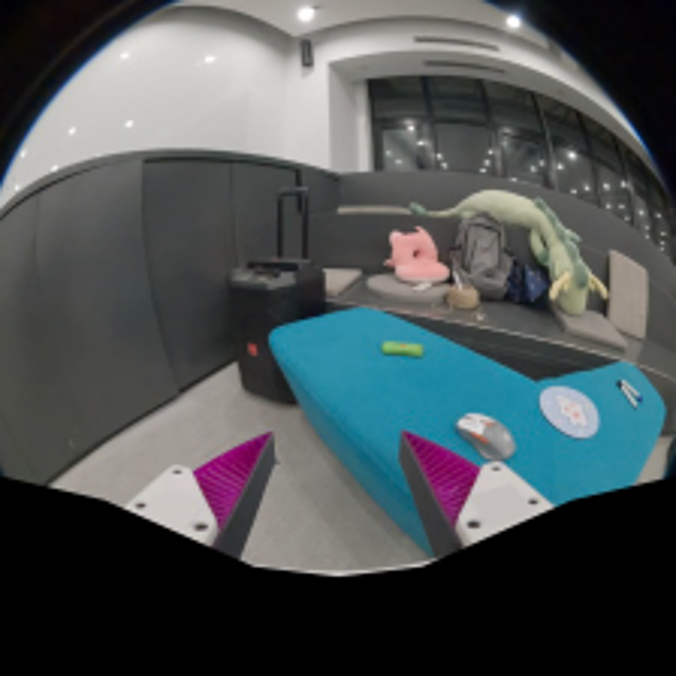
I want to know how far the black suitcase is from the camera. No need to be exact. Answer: 92cm
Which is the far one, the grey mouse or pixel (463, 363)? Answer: pixel (463, 363)
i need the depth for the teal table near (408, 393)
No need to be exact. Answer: 55cm
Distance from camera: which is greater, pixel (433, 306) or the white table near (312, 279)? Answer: white table not visible
